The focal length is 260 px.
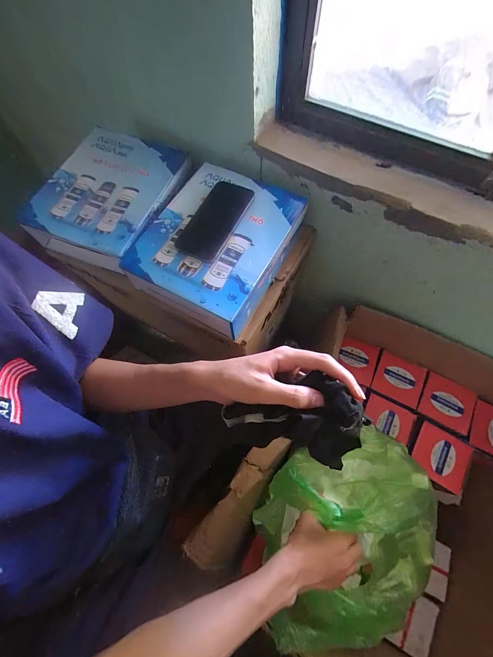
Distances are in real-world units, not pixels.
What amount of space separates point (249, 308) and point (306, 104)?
1.226ft

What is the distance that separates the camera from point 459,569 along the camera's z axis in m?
0.678

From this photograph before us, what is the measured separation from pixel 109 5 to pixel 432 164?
0.613 metres

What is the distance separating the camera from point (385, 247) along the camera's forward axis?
0.486 m

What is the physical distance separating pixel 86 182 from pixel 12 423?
47.3 cm

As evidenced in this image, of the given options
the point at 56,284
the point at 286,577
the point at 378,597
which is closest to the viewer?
the point at 56,284

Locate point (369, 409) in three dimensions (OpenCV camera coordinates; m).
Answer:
(0.320, 0.212, 0.682)

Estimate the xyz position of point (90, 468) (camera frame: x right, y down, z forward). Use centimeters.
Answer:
(-17.9, 16.1, 30.1)

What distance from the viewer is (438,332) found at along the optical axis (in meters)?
0.593

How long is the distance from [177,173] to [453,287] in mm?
565

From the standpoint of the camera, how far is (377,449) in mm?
516

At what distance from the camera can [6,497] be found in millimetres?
227

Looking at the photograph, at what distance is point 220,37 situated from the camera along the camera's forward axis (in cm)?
32.2

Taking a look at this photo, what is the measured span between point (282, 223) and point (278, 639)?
646 millimetres

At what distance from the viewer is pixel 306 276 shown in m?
0.620

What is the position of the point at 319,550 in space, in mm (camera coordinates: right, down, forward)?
(102, 312, 367)

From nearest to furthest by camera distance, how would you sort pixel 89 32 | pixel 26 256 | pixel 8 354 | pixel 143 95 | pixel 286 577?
pixel 8 354 < pixel 26 256 < pixel 286 577 < pixel 89 32 < pixel 143 95

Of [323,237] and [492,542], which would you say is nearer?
[323,237]

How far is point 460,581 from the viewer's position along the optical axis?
0.665 m

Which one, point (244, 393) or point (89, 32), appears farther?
point (89, 32)

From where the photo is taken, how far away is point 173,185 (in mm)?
504

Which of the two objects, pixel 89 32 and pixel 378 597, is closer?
pixel 378 597

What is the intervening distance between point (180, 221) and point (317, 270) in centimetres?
31.4
